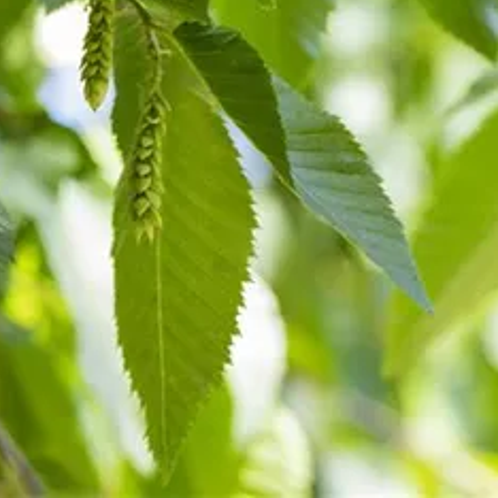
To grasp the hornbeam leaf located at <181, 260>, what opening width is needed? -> My estimate is 2.7 cm.
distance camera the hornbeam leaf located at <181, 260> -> 49.8 cm.
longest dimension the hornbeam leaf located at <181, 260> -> Somewhere around 8.4 cm.
